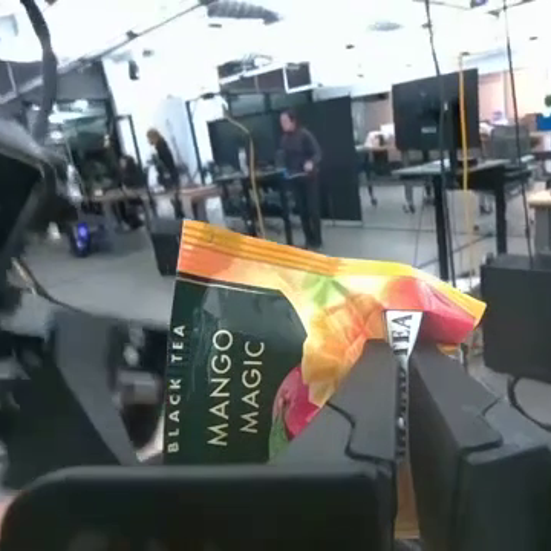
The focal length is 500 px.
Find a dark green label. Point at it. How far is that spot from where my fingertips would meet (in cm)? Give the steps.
Where the fingertips would meet: at (394, 363), depth ≈ 10.9 cm
Dark green label: at (236, 337), depth ≈ 11.0 cm
Ahead = object depth − fingertip depth = 11.0 − 10.9 = 0.1 cm
Right of the fingertips ≈ -3.5 cm
Down from the fingertips ≈ -0.6 cm
Total distance = √(ahead² + right² + down²) = √(0.1² + (-3.5)² + (-0.6)²) = 3.6 cm
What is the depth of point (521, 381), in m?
2.343
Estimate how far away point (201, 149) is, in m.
5.239
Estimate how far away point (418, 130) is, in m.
3.014
